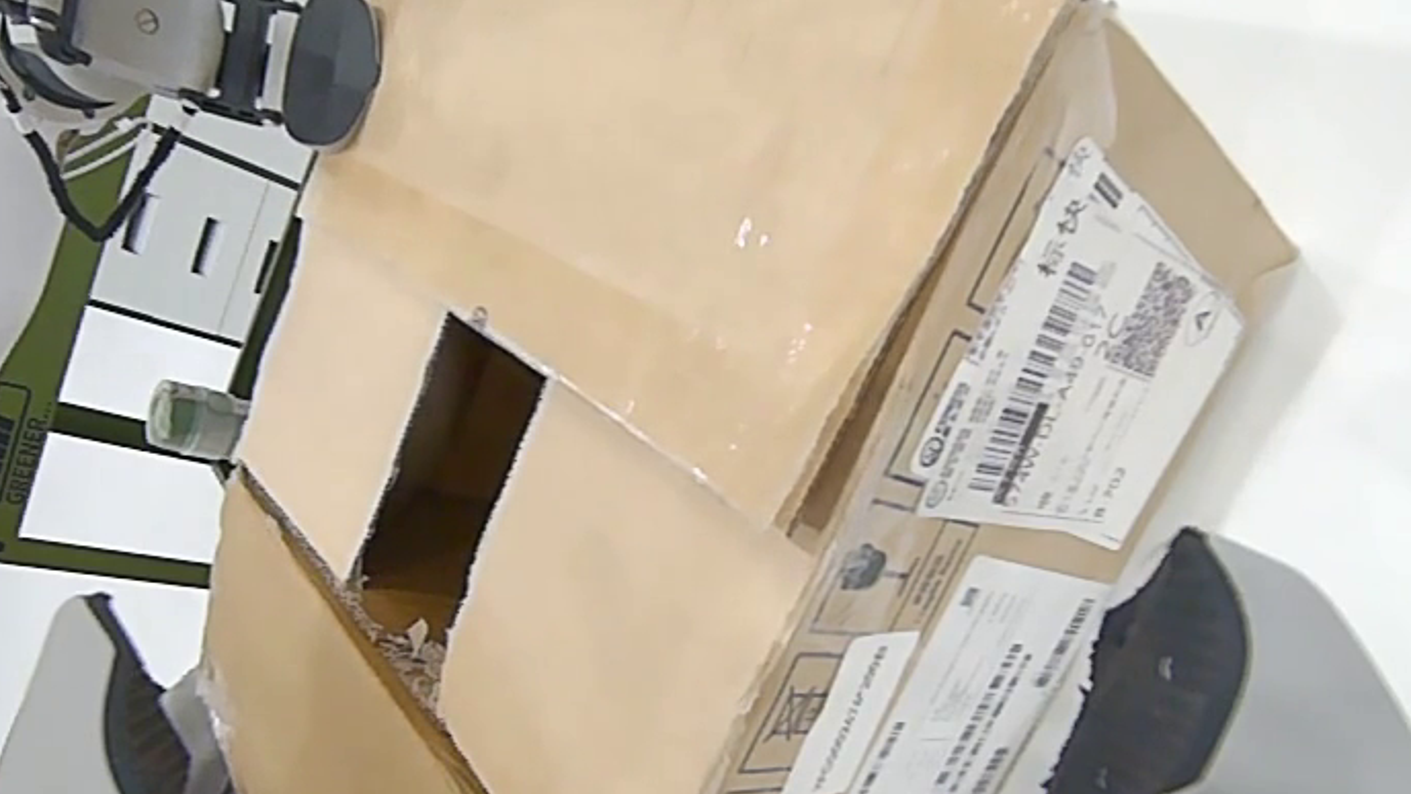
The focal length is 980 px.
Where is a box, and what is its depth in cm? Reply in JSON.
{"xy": [749, 345], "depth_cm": 22.1}
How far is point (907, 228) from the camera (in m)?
0.195
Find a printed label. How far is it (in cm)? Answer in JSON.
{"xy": [1106, 345], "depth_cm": 23.5}
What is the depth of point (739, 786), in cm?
22.7
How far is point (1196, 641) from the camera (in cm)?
9.0
